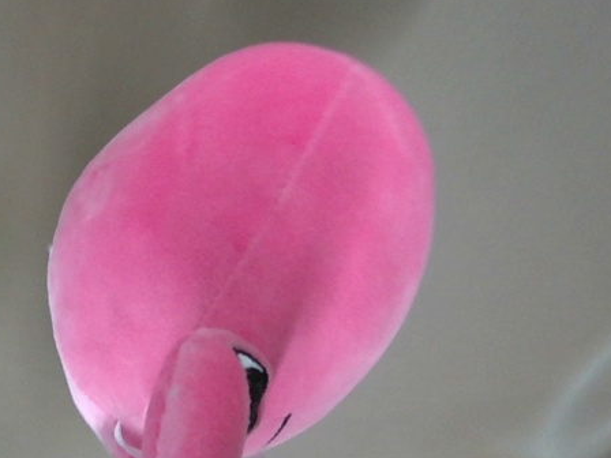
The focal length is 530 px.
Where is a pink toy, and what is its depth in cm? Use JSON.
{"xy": [243, 239], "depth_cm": 14.9}
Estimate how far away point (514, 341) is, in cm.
53.3
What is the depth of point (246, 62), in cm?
17.7
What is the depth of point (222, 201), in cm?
15.4
